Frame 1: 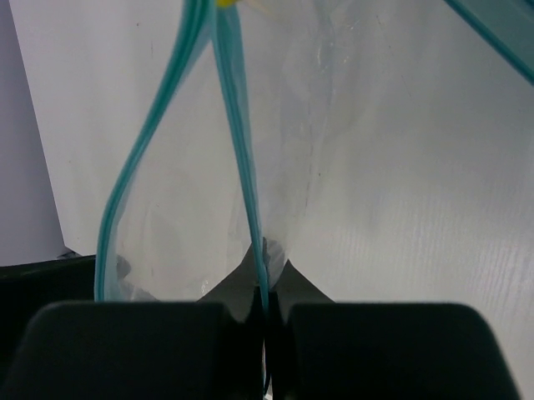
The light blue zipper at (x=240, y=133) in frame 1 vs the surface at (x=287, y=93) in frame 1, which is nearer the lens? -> surface at (x=287, y=93) in frame 1
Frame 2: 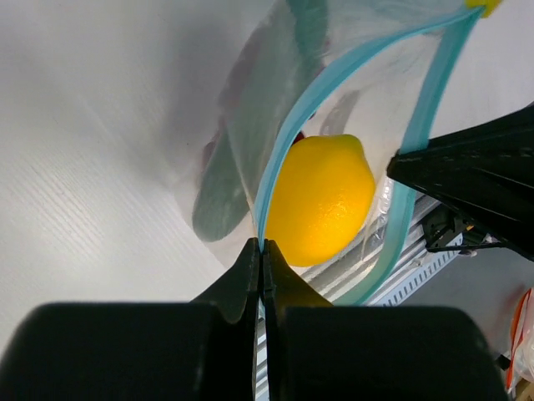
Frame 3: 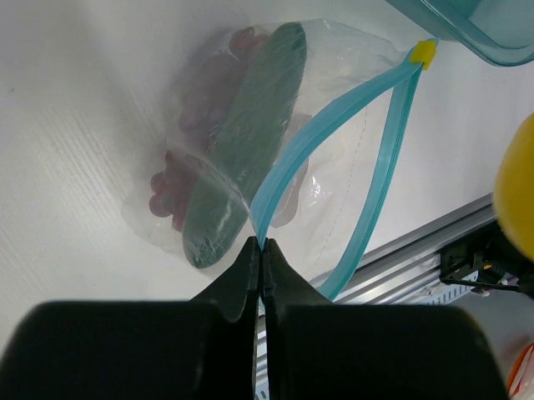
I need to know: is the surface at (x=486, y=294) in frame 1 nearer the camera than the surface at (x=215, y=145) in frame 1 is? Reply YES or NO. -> YES
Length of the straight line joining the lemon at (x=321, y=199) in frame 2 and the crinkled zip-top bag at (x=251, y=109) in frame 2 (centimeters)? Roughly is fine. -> 17
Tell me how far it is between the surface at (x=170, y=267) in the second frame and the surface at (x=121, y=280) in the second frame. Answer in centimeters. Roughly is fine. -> 5
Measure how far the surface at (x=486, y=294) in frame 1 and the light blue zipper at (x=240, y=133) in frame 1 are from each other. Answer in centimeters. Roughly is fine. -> 22
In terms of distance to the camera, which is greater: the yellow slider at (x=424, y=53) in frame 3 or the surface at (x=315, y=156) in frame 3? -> surface at (x=315, y=156) in frame 3
